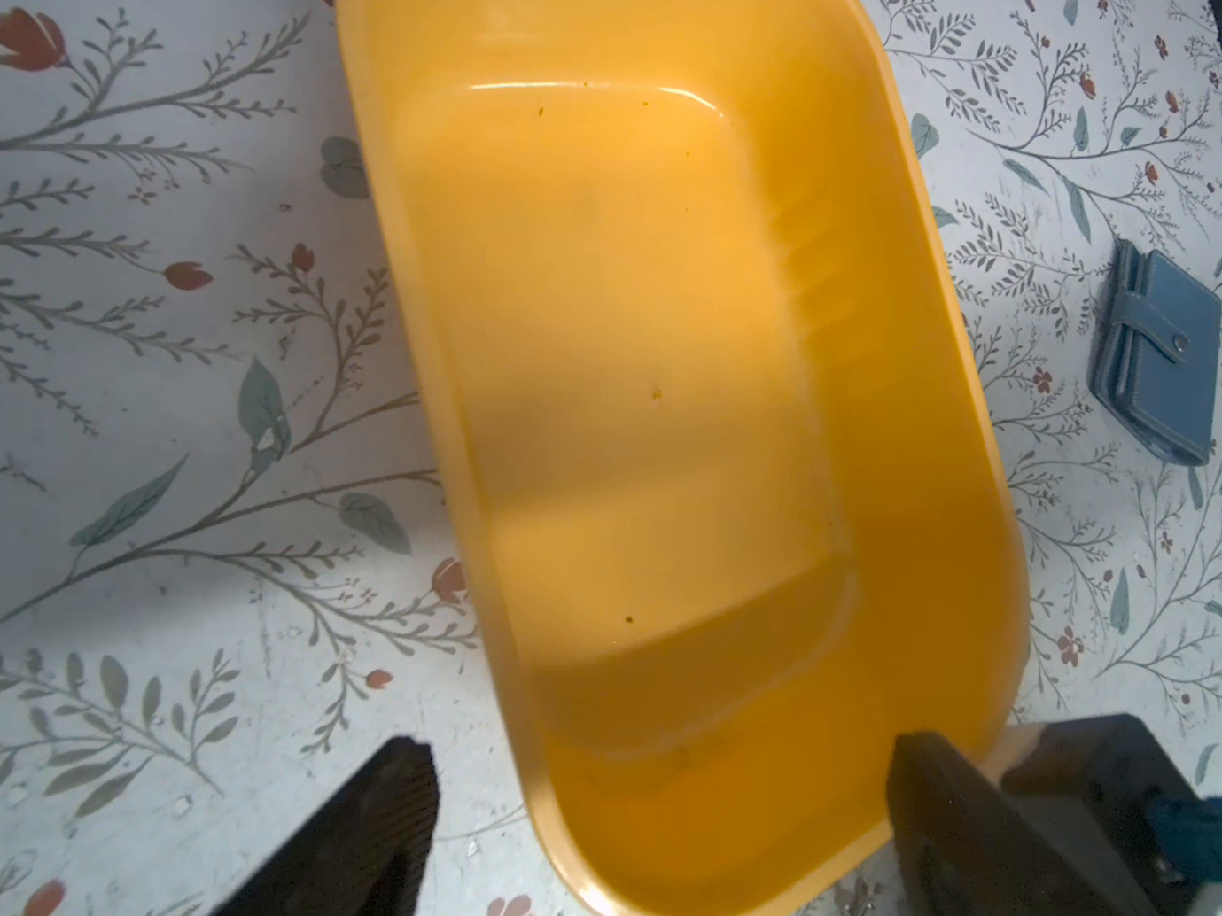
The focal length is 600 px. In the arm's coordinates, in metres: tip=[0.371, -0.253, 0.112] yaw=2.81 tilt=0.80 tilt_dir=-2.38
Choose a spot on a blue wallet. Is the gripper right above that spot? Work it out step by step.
Blue wallet: at (1155, 363)
Going straight down, the gripper lands at: (521, 673)
Gap right in the image ≈ 0.347 m
Gap up in the image ≈ 0.134 m
Image right, in the arm's axes = (cos(yaw), sin(yaw)) = (cos(2.81), sin(2.81)) = (-0.946, 0.326)
Image up, in the arm's axes = (-sin(yaw), cos(yaw)) = (-0.326, -0.946)
Move = gap right * image right + gap up * image up = 0.347 * (-0.946, 0.326) + 0.134 * (-0.326, -0.946) = (-0.372, -0.014) m
New position = tip + move = (0.371, -0.253) + (-0.372, -0.014) = (-0.001, -0.267) m
Distance to move = sqrt((-0.372)^2 + (-0.014)^2) = 0.372 m
Lined up (within 0.02 m)? 0.372 >= 0.02, so no
